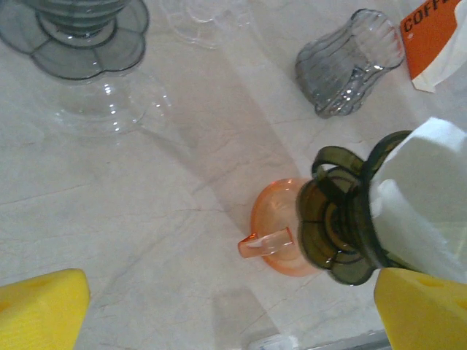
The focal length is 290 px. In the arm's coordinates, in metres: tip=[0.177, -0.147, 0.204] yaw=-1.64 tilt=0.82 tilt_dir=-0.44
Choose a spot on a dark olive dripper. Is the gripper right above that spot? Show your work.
Dark olive dripper: pixel (339, 230)
Spot straight below the gripper: (155, 270)
Offset right in the image ≈ 0.120 m
Offset up in the image ≈ 0.030 m
Image right, in the arm's axes = (cos(yaw), sin(yaw)) = (cos(-1.64), sin(-1.64)) = (-0.069, -0.998)
Image up, in the arm's axes = (-sin(yaw), cos(yaw)) = (0.998, -0.069)
Move = offset right · image right + offset up · image up = 0.120 · (-0.069, -0.998) + 0.030 · (0.998, -0.069) = (0.022, -0.122) m
Goal = tip + move = (0.177, -0.147) + (0.022, -0.122) = (0.199, -0.269) m
Length of the move = √(0.022² + (-0.122)²) = 0.124 m
Lined up (within 0.02 m)? 0.124 ≥ 0.02, so no
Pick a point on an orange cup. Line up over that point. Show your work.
Orange cup: pixel (281, 240)
Spot straight below the gripper: (155, 270)
Offset right in the image ≈ 0.092 m
Offset up in the image ≈ 0.024 m
Image right, in the arm's axes = (cos(yaw), sin(yaw)) = (cos(-1.64), sin(-1.64)) = (-0.069, -0.998)
Image up, in the arm's axes = (-sin(yaw), cos(yaw)) = (0.998, -0.069)
Move = offset right · image right + offset up · image up = 0.092 · (-0.069, -0.998) + 0.024 · (0.998, -0.069) = (0.018, -0.093) m
Goal = tip + move = (0.177, -0.147) + (0.018, -0.093) = (0.195, -0.240) m
Length of the move = √(0.018² + (-0.093)²) = 0.095 m
Lined up to begin with (within 0.02 m)? 0.095 ≥ 0.02, so no
